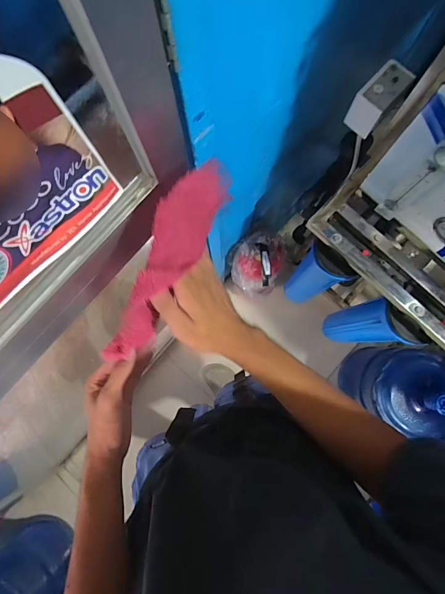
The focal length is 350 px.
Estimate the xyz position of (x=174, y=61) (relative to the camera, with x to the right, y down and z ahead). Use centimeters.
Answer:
(-3.6, -17.7, 26.1)

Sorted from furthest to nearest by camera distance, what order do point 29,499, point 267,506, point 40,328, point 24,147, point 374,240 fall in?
point 29,499
point 374,240
point 40,328
point 267,506
point 24,147

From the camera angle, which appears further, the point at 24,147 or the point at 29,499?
the point at 29,499

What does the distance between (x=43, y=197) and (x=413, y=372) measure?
3.407 feet

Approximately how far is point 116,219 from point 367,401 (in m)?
0.931

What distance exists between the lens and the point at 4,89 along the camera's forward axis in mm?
190

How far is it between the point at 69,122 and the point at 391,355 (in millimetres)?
1061

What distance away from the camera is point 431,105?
44.1 cm

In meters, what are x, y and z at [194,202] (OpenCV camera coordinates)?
(-0.028, -0.093, 0.344)

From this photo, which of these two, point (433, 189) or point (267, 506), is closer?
point (267, 506)

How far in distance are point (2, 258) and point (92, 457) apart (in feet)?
0.748

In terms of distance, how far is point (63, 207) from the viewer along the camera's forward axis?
0.966ft

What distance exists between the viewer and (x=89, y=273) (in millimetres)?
394

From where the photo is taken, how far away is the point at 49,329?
1.350ft

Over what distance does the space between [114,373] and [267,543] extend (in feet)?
0.745

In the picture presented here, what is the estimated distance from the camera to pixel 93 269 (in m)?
0.397

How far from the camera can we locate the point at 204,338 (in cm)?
36.0

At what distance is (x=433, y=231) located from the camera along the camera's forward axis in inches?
23.74

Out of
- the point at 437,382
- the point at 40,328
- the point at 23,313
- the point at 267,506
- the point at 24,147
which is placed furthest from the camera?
the point at 437,382

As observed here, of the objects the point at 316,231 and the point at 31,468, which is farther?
the point at 31,468

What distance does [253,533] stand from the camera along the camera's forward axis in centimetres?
27.3

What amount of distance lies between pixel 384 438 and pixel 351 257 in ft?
1.319

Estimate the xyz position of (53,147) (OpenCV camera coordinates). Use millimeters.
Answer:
(-119, -105, 244)
